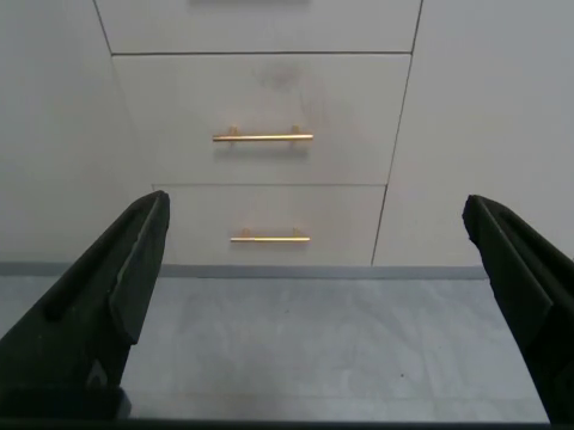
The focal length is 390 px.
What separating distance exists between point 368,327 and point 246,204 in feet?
1.15

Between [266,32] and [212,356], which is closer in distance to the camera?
[266,32]

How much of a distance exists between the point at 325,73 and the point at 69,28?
342 millimetres

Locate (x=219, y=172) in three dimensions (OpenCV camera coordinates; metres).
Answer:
(-0.115, -0.073, 0.672)

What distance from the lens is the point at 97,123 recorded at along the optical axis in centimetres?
60.9

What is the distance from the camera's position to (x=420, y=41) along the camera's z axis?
0.51 m

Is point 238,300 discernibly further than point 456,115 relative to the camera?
Yes

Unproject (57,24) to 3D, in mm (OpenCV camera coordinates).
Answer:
(-296, -247, 506)

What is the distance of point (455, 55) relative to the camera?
0.53m

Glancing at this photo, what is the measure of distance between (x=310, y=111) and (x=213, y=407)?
0.54 metres

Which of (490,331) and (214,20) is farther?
(490,331)

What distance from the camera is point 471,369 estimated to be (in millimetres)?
734

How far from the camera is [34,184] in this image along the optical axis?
2.303 feet

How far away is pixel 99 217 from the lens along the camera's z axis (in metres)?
0.76

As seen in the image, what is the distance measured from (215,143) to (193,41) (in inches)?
6.41

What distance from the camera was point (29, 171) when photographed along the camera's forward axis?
0.68 metres

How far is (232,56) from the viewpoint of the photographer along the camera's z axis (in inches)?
20.97

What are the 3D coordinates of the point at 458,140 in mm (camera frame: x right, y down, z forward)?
(276, -120, 623)

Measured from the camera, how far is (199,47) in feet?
1.72

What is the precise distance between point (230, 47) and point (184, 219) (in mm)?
349

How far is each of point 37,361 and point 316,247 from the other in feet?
2.45
